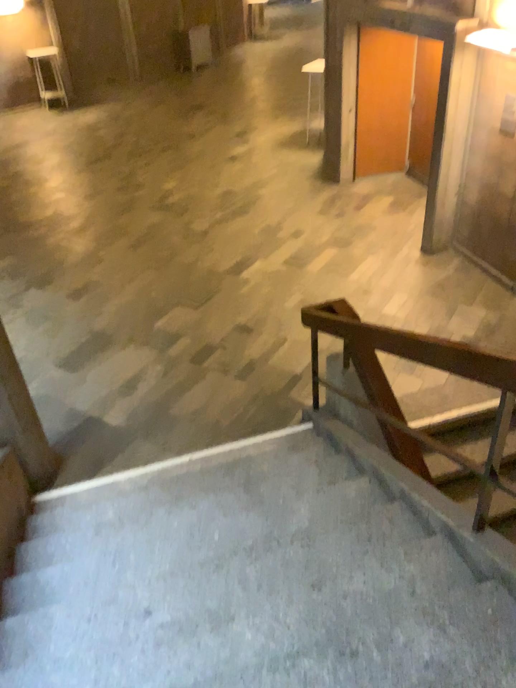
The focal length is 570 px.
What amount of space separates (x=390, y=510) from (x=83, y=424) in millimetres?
2630

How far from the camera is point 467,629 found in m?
1.91

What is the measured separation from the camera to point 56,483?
3814 mm

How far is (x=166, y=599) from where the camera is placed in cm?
235

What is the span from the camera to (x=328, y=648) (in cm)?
193

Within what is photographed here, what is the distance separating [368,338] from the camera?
2.73 metres

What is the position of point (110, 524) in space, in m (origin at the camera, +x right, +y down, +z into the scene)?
(-0.80, 1.02, 3.12)

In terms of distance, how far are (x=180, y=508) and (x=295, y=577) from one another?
3.39ft

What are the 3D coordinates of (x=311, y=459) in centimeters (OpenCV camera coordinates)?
(34, 76, 352)

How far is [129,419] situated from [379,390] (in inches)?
83.5

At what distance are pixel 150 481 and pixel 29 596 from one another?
1179 millimetres

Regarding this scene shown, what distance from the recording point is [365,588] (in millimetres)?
2182

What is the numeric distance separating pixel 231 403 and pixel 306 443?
0.90 meters

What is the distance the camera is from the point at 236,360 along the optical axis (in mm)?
4984

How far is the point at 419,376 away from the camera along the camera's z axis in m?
4.76

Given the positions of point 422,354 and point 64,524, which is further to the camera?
point 64,524

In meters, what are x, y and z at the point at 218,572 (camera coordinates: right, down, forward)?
(-0.17, 1.02, 2.47)

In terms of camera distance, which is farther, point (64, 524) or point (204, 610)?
point (64, 524)

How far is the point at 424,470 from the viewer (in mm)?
3318

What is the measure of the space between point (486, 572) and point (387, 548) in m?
0.42
